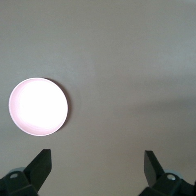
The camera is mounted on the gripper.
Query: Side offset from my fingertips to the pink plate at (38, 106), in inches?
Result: 9.0 inches left
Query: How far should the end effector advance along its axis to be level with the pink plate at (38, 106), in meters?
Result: ~0.380 meters
